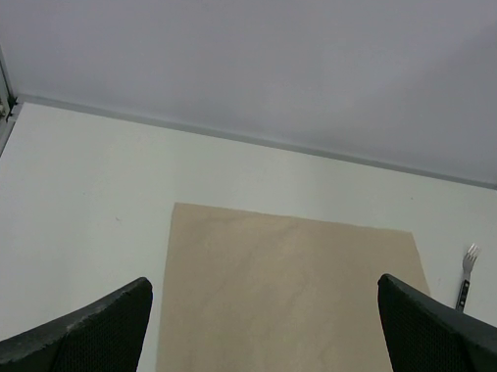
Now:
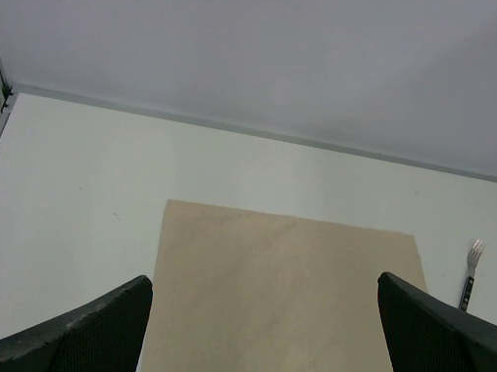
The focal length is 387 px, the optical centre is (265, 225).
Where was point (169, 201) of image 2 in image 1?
[176, 204]
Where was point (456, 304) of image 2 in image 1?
[453, 306]
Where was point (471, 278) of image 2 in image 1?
[466, 281]
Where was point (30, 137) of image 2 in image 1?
[36, 145]
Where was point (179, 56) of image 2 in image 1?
[182, 66]
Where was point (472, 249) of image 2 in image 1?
[467, 253]
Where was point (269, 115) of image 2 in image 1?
[268, 123]
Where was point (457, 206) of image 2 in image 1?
[452, 211]
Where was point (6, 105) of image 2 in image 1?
[11, 114]
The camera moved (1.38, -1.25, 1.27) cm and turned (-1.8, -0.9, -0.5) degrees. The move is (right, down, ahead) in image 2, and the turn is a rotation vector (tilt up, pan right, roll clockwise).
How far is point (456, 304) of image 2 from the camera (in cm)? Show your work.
Match in image 1: (453, 306)
Lens distortion: small
Corrected for the turn = (453, 306) rotated by (1.8, 0.9, 0.5) degrees = (459, 296)
Shift in y = 296 - 304 = -8 px, too small to triangulate
Depth ~ 73.5 cm
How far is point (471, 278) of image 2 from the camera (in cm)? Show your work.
Match in image 1: (466, 281)
Lens distortion: small
Corrected for the turn = (466, 281) rotated by (1.8, 0.9, 0.5) degrees = (472, 271)
Shift in y = 271 - 278 = -7 px, too small to triangulate
Depth ~ 77.3 cm
